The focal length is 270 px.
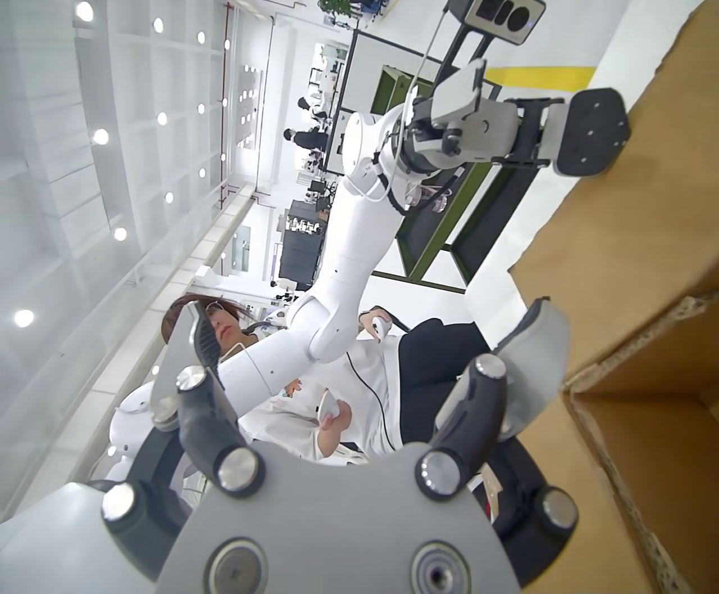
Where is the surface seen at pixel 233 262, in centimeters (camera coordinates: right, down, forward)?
(-279.4, -51.1, 641.5)

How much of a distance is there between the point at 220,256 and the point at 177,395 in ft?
22.37

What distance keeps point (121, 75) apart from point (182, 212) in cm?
262.1

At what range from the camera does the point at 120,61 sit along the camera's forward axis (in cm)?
359.9

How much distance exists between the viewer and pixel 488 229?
1130mm

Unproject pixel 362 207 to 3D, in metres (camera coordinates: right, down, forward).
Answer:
(0.014, -0.097, 0.340)

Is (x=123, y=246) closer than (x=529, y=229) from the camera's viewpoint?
No

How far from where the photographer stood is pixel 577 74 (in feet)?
3.03

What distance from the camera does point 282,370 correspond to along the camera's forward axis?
0.43 meters

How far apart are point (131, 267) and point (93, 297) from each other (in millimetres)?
831

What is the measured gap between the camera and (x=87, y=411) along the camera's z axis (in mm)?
3829

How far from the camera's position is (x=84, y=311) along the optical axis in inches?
158.63

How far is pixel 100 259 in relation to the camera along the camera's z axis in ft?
13.78

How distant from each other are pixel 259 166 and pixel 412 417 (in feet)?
23.64

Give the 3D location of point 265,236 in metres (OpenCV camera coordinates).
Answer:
(-2.061, -1.163, 6.532)

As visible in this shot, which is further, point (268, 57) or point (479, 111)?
point (268, 57)

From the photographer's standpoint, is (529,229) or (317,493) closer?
(317,493)

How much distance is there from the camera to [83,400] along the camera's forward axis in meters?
3.91

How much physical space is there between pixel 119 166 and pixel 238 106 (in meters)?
3.17

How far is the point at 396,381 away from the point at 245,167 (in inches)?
287.41

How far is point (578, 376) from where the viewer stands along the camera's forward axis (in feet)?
0.54

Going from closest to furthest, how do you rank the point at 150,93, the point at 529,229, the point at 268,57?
the point at 529,229 < the point at 150,93 < the point at 268,57

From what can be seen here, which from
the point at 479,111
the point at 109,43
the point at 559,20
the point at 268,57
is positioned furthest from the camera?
the point at 268,57
